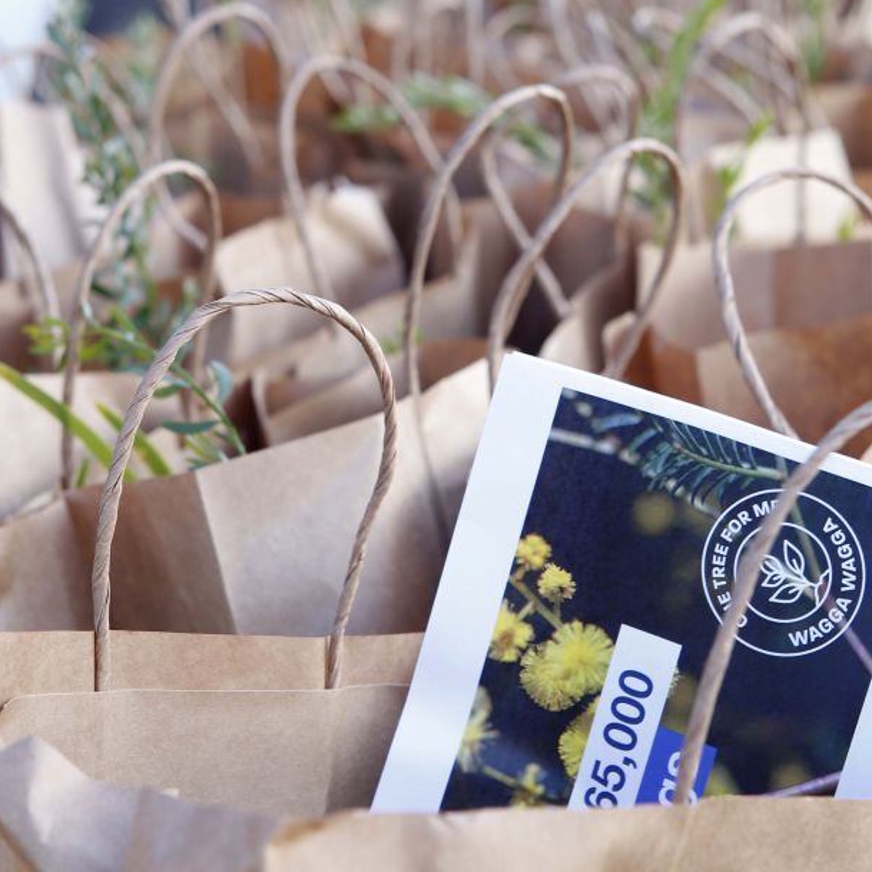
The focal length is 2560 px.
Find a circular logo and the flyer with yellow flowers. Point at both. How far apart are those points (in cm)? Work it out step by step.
Circular logo: pixel (788, 576), depth ≈ 68.5 cm
Flyer with yellow flowers: pixel (656, 597), depth ≈ 69.4 cm
Gap in the image plane ≈ 3.5 cm
Depth gap = 69.4 - 68.5 = 0.9 cm
Distance = sqrt(gap in the image plane^2 + depth gap^2) = sqrt(3.5^2 + 0.9^2) = 3.6 cm
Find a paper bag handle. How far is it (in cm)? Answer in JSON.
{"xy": [771, 537], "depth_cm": 63.3}
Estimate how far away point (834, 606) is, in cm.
68.7
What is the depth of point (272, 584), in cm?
75.1
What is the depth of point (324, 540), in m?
0.756
